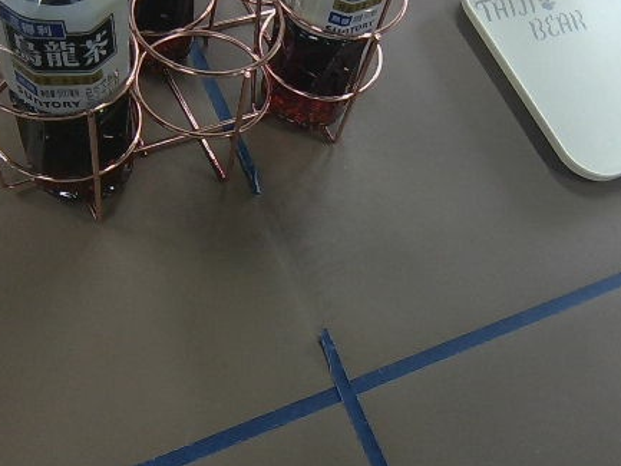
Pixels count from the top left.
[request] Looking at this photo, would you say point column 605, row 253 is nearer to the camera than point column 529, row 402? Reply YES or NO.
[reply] NO.
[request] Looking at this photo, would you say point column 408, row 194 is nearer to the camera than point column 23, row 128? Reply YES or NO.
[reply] NO.
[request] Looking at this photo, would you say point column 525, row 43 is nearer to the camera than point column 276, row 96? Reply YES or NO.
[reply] NO.
